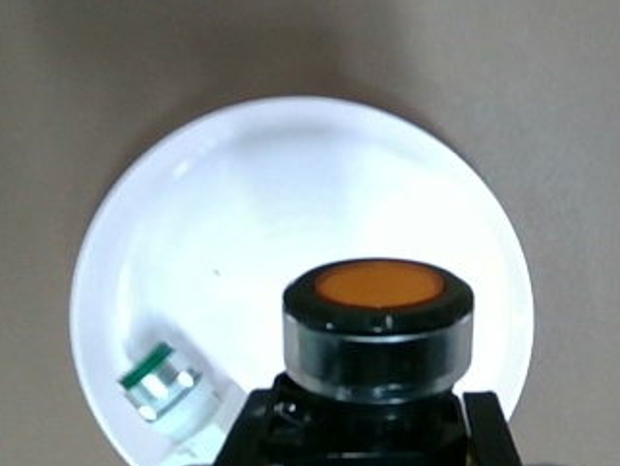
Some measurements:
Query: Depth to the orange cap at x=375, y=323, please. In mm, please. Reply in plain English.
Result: It's 124 mm away.
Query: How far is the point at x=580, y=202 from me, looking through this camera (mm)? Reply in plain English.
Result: Approximately 303 mm.
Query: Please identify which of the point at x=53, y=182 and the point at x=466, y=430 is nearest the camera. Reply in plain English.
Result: the point at x=466, y=430
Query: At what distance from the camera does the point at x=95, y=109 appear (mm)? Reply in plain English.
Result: The camera is 314 mm from the point at x=95, y=109.
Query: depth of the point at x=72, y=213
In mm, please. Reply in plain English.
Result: Roughly 325 mm.
